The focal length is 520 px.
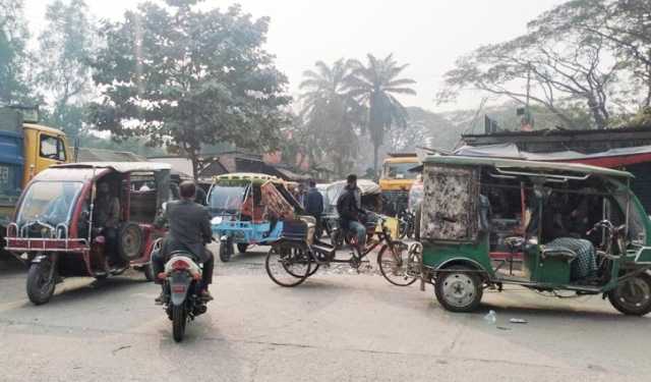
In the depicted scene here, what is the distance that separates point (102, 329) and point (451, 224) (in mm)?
4448

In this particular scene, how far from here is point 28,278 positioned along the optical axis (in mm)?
6754

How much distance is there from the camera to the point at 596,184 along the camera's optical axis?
7.36 meters

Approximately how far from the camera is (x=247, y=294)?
25.4ft

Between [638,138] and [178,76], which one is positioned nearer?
[638,138]

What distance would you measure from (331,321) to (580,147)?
34.3 feet

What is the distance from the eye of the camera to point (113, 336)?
5461 mm

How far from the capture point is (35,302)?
267 inches

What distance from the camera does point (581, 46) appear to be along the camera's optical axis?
22.5m

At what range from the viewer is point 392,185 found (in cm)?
1930

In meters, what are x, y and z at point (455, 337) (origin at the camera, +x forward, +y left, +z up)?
(5.70, -1.41, -1.59)

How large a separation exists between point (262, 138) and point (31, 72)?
19.5m

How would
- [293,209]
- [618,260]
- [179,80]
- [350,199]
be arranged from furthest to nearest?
[179,80] > [293,209] > [350,199] > [618,260]

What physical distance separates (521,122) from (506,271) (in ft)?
49.7

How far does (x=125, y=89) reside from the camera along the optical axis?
19328mm

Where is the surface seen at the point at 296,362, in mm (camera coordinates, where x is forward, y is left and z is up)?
(4777, 264, -1558)

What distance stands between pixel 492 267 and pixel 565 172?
1548mm

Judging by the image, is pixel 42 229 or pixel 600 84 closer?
pixel 42 229

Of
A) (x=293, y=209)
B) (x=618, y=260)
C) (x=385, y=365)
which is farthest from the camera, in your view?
(x=293, y=209)

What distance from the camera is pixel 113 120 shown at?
19.8 metres

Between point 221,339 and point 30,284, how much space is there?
119 inches

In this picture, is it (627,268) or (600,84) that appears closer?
(627,268)

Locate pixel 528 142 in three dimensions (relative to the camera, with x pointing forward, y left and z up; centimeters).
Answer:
(1439, -557, 134)
